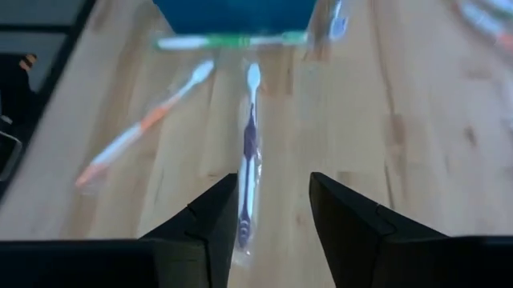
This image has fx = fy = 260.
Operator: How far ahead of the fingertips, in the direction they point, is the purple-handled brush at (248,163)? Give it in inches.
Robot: ~5.0 inches
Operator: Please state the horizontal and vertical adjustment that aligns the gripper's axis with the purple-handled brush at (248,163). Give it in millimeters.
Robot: 17 millimeters left / 49 millimeters down
